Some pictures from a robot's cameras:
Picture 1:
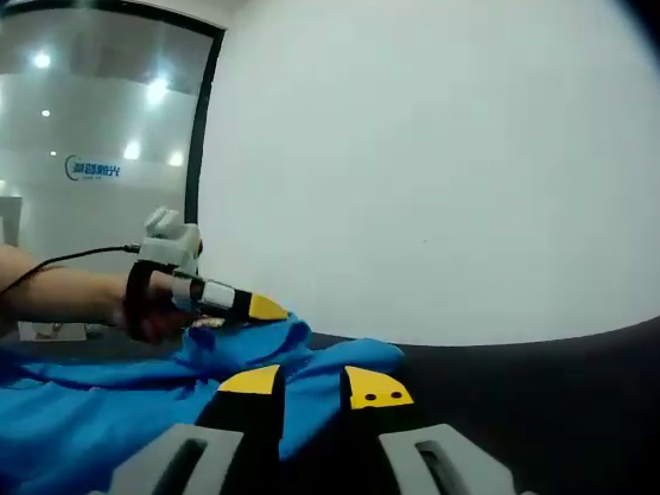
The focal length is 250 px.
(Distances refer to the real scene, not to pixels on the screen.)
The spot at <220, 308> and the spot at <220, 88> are 40.9 inches apart.
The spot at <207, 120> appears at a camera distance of 35.2 inches.
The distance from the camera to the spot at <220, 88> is 33.3 inches.
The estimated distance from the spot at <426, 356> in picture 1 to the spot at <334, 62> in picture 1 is 23.8 inches.
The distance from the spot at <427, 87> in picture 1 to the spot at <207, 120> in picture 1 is 37.0 inches.
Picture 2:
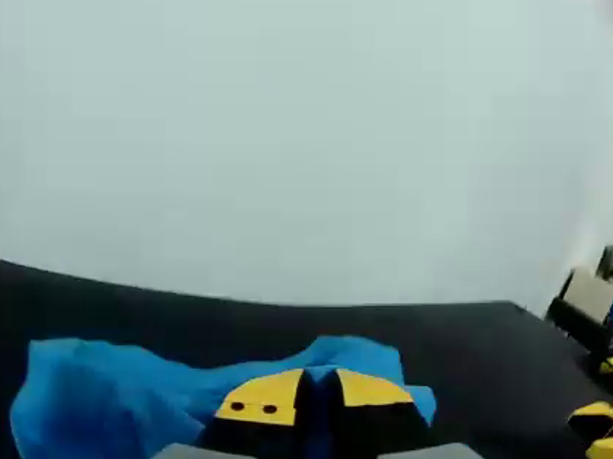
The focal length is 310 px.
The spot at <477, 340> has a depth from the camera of 14.2 inches.
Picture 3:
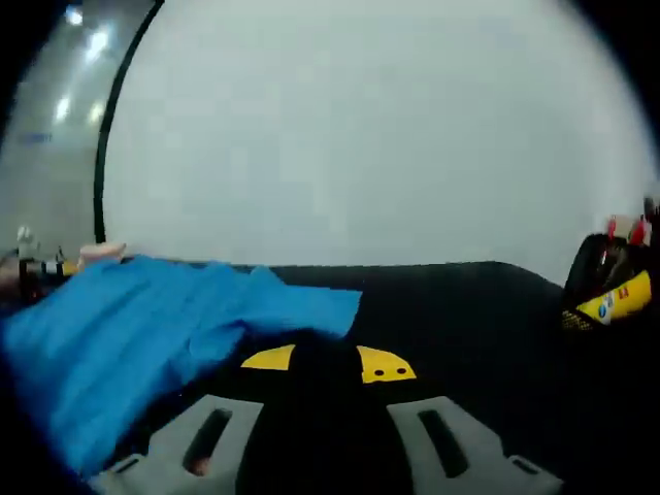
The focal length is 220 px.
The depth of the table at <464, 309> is 7.6 inches.
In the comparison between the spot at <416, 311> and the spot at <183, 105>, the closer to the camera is the spot at <416, 311>.
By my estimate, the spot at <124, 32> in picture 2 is 6.8 inches from the camera.
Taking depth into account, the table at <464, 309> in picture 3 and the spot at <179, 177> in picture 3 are 24.8 inches apart.
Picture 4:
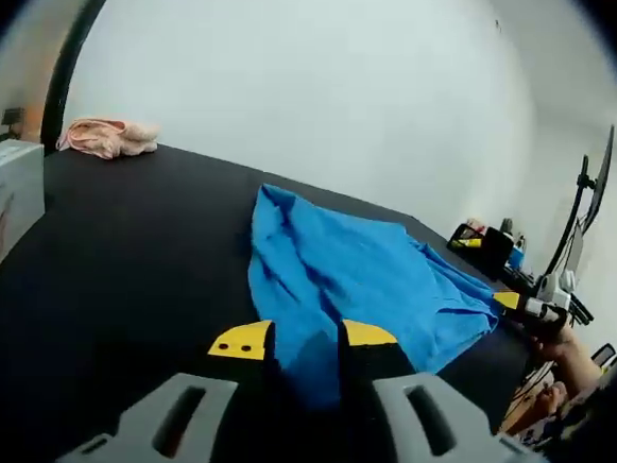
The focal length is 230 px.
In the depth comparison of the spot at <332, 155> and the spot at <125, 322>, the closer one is the spot at <125, 322>.
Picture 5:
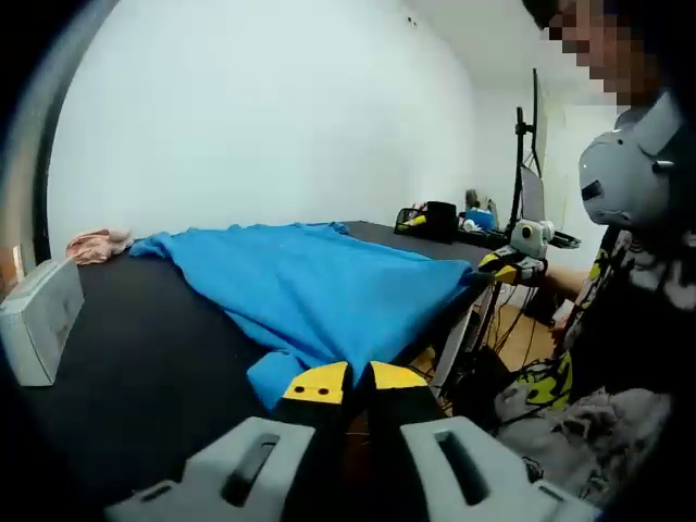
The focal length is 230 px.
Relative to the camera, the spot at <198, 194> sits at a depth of 22.7 inches.
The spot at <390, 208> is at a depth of 49.6 inches.
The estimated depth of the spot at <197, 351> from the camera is 5.8 inches.
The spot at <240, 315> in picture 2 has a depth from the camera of 10.9 inches.
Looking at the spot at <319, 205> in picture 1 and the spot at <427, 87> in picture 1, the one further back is the spot at <319, 205> in picture 1.
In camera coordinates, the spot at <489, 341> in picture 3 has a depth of 5.2 inches.
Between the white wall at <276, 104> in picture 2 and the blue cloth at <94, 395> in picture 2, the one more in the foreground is the blue cloth.
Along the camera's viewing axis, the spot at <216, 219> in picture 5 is 25.5 inches out.
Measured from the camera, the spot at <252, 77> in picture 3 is 14.0 inches away.
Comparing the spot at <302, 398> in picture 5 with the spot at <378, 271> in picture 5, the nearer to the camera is the spot at <302, 398> in picture 5.
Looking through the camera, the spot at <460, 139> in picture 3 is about 12.4 inches away.
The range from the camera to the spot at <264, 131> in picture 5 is 26.1 inches.
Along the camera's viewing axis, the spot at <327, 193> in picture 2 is 12.0 inches out.
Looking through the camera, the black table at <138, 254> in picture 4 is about 5.3 inches away.
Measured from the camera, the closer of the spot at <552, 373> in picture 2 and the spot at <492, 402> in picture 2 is the spot at <492, 402> in picture 2.
